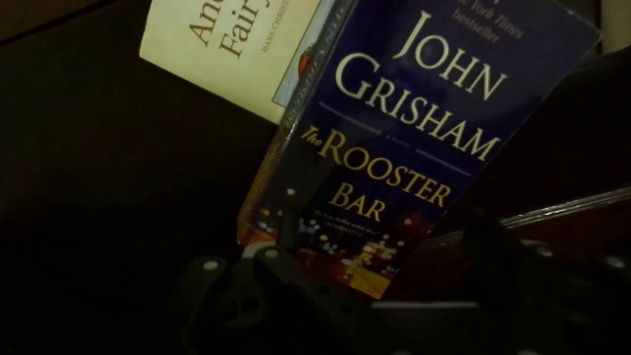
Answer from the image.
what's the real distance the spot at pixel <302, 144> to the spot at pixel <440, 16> About 8.6 cm, straight-line.
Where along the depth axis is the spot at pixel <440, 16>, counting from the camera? Roughly 15.6 cm from the viewpoint.
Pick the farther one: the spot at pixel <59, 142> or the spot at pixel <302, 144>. That would be the spot at pixel <59, 142>.
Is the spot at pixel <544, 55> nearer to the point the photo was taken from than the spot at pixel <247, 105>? yes
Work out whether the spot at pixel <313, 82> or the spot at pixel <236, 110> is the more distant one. The spot at pixel <236, 110> is the more distant one.
